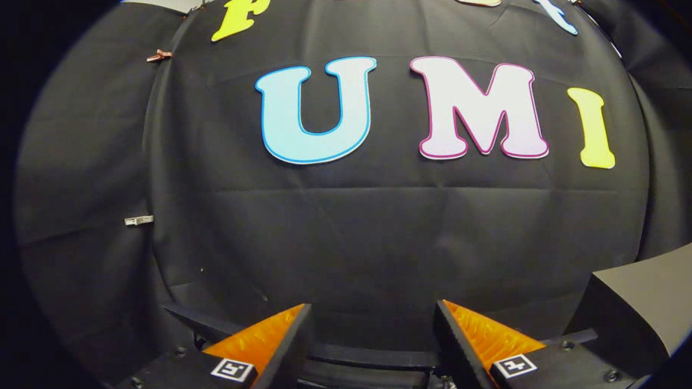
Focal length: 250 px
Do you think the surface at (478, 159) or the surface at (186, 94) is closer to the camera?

the surface at (478, 159)

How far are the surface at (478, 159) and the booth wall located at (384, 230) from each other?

0.292 m

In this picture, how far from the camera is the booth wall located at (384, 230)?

0.555 m

